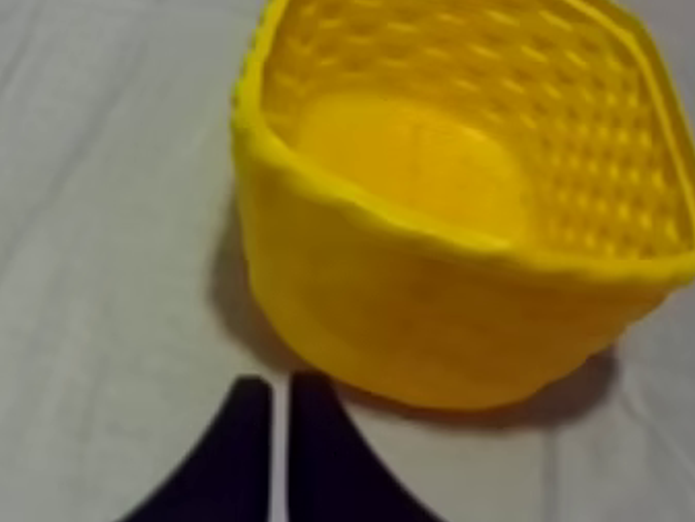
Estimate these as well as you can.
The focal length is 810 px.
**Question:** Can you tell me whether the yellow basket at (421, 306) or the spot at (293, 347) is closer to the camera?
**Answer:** the yellow basket at (421, 306)

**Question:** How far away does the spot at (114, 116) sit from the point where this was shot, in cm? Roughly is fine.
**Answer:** 38 cm

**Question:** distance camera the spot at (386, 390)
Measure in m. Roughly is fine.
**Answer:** 0.30 m

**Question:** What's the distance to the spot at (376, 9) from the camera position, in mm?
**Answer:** 394 mm

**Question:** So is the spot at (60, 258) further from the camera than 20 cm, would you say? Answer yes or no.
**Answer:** yes

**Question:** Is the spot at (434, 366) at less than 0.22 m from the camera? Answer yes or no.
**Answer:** no

